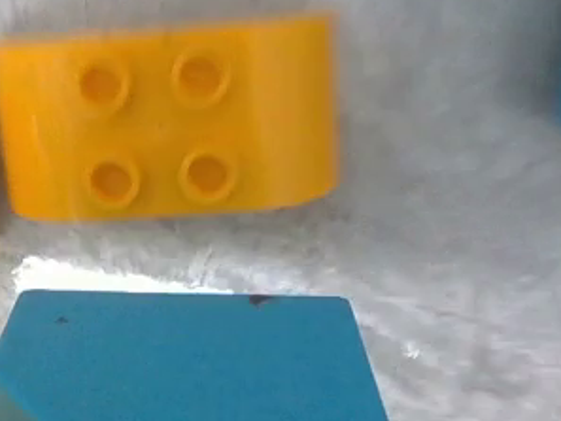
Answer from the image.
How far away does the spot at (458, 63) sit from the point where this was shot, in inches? 5.6 in
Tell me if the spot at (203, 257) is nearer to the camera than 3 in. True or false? false
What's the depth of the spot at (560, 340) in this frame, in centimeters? 15.8 cm
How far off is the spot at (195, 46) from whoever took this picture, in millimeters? 118 mm
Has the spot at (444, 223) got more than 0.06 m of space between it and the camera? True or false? true
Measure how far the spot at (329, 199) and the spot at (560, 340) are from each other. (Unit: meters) 0.055 m
